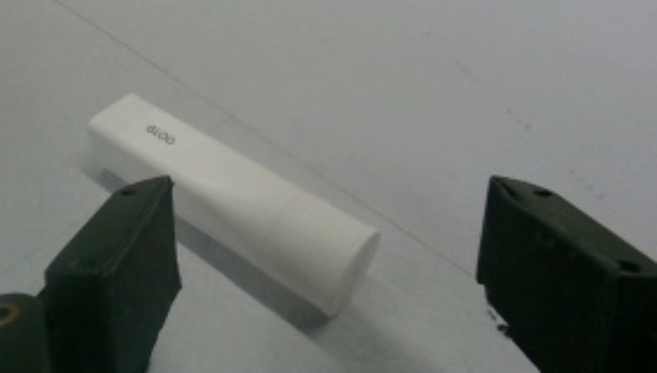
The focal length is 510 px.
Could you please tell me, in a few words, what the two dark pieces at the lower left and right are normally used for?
Gripping and holding objects.
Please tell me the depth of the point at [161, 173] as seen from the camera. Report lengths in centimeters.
Its depth is about 13.8 cm.
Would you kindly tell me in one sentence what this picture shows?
A white, tube-like object with small dark lettering near one end lies on a pale surface between two dark gripper fingers.
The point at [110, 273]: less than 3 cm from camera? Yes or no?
no
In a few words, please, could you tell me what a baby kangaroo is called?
A joey.
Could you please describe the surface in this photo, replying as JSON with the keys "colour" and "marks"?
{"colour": "light grey", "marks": "a thin diagonal line and a few small dark specks"}
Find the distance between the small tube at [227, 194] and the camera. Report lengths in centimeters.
I'd say 13.1 cm.
